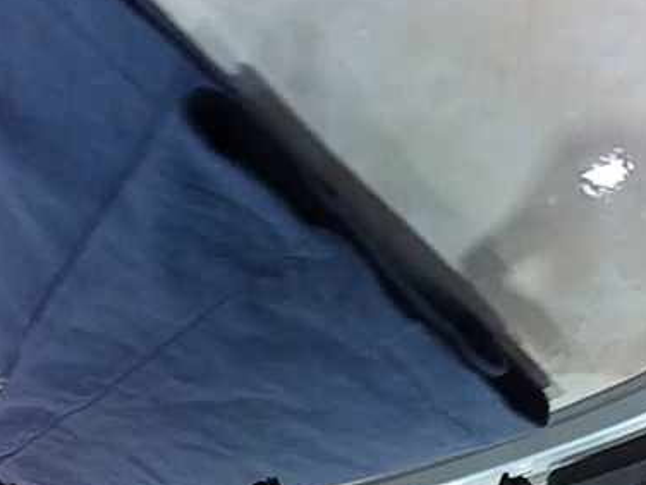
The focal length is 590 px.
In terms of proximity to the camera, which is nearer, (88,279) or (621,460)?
(621,460)

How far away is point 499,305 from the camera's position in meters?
0.146

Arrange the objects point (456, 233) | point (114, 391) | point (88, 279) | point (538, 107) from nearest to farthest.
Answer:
point (538, 107)
point (456, 233)
point (88, 279)
point (114, 391)

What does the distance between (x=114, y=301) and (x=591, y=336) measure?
0.499 ft

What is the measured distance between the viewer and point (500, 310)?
14.7 cm

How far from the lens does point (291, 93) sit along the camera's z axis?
0.129 meters

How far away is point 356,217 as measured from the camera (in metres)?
0.143

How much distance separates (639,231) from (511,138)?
3.8cm

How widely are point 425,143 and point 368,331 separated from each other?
0.056m

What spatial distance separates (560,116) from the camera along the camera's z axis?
0.363ft

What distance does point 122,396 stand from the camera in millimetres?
238

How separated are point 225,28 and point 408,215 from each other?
6.1 cm

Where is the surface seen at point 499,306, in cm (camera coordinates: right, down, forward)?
(4.5, 1.7, 14.7)

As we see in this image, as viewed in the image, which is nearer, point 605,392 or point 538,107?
point 538,107

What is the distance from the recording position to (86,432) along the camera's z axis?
28.3 cm

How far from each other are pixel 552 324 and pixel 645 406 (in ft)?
0.152

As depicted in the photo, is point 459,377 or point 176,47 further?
point 459,377

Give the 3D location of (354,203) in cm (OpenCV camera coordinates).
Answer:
(0.8, -0.9, 14.2)

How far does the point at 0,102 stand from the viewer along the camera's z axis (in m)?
0.157

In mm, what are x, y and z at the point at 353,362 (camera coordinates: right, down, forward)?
(8, 34, 167)

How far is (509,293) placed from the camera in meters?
0.143

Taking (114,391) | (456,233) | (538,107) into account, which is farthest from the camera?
(114,391)

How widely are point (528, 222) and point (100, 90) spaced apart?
0.111 metres
